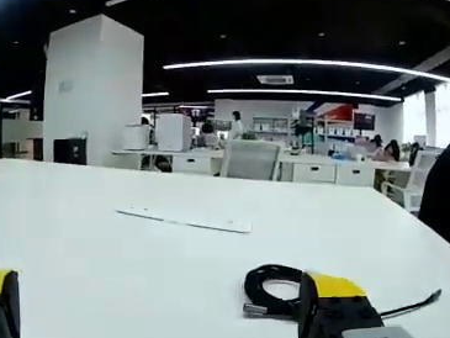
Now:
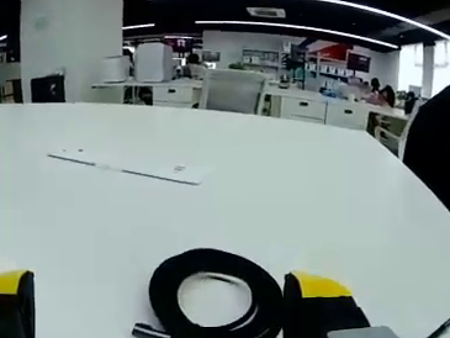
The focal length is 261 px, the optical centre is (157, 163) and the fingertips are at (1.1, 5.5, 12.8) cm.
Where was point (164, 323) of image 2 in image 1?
[258, 303]
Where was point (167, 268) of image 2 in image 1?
[252, 275]
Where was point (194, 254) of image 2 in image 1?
[267, 268]
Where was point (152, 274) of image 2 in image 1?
[244, 279]
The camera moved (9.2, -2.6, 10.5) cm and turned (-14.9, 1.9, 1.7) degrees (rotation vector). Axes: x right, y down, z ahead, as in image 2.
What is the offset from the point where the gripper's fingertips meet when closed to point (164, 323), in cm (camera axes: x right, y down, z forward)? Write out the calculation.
Match in image 1: (258, 303)
Lens distortion: too large to triangulate
Depth ≈ 13.4 cm
Right of the camera ≈ 0.4 cm
Down from the camera ≈ 9.6 cm
Offset = (right, down, depth) − fingertips = (0.4, 9.6, 13.4) − (1.1, 5.5, 12.8) = (-0.7, 4.1, 0.6) cm
Would closing now pinch that exact spot? no
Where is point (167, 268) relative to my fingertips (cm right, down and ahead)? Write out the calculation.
Match in image 1: (252, 275)
Lens distortion: too large to triangulate
Depth ≈ 17.8 cm
Right of the camera ≈ 0.7 cm
Down from the camera ≈ 7.6 cm
Offset = (right, down, depth) − fingertips = (0.7, 7.6, 17.8) − (1.1, 5.5, 12.8) = (-0.4, 2.1, 5.0) cm
Would closing now pinch that exact spot? no
